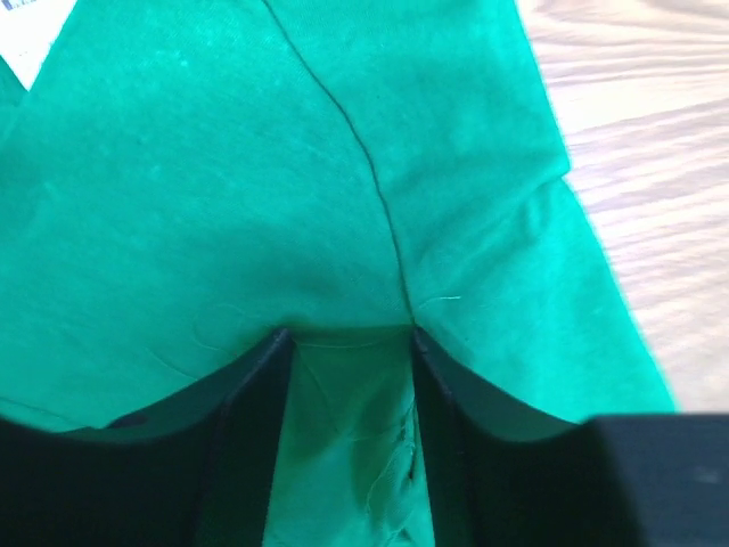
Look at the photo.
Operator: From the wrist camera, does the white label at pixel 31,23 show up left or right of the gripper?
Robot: left
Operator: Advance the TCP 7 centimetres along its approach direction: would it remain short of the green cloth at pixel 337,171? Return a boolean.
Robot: False
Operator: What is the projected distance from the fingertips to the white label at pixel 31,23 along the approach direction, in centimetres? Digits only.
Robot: 4.8
